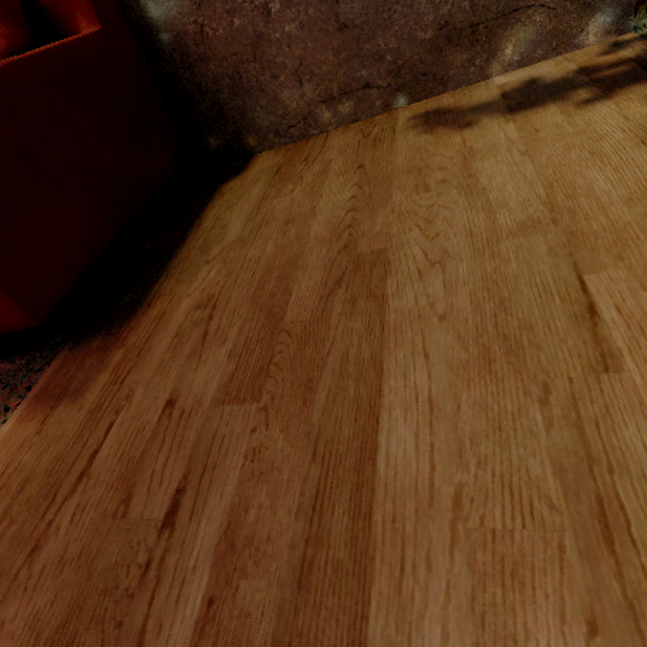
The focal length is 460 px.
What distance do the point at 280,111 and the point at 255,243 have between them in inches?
29.3

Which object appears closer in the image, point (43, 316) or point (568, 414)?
point (568, 414)

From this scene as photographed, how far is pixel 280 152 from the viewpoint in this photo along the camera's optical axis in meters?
1.71

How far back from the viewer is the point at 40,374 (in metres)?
1.04

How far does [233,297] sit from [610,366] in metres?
0.71

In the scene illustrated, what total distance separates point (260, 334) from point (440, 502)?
1.55 feet

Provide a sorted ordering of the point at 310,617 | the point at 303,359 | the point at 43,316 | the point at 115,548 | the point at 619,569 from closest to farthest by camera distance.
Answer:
the point at 619,569 < the point at 310,617 < the point at 115,548 < the point at 303,359 < the point at 43,316

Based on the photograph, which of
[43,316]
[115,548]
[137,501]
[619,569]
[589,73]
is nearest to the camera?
[619,569]

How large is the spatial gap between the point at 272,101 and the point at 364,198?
74 centimetres

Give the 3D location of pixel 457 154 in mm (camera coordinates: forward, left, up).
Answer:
(1205, -332, 428)

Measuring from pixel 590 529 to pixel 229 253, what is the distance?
0.97m

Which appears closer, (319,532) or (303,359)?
(319,532)

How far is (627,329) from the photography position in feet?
2.10

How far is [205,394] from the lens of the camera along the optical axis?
0.80m

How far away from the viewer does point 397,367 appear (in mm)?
711

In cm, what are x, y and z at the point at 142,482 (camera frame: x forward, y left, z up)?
(69, 29, -25)

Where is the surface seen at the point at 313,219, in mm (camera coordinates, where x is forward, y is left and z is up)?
(1190, 31, 268)

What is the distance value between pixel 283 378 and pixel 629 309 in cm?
51

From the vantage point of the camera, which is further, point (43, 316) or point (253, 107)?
point (253, 107)

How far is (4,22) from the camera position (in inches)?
49.6

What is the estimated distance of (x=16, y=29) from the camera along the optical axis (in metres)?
1.28

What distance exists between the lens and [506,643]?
1.37 ft

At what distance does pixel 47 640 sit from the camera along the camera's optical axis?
1.75 ft
